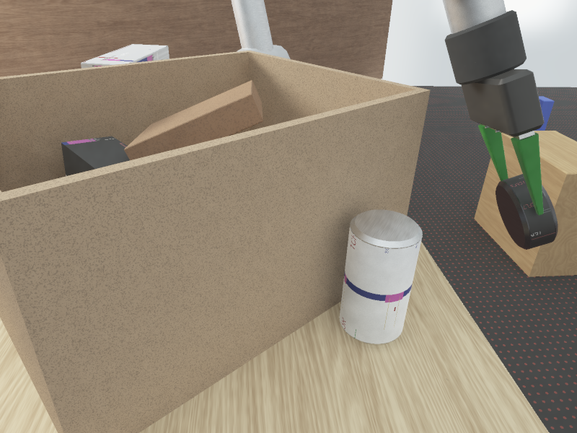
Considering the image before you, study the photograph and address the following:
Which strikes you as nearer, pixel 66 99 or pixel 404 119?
pixel 404 119

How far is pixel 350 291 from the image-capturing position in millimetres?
419

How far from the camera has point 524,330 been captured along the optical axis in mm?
1622

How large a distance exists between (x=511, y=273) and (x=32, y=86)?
1972 mm

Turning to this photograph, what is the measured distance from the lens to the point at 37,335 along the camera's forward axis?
255mm

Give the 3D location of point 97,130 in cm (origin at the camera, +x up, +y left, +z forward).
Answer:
(10.2, 22.9, 52.3)

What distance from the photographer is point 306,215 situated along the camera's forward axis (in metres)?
0.388

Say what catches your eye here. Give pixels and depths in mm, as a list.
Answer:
- can (525, 213): 471 mm
- box (201, 123): 402 mm

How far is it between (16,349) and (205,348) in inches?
7.83

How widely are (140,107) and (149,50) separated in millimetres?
158

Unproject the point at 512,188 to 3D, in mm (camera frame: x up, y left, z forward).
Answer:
(31, -249, 486)

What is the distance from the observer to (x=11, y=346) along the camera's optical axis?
0.420 meters

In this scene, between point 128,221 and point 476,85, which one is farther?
point 476,85

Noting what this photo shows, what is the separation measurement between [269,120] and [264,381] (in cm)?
38.1

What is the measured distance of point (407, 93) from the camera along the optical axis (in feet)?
1.427

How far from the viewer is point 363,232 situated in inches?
15.27

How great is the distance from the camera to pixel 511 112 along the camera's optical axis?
16.24 inches

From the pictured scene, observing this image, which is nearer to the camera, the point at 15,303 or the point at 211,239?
the point at 15,303
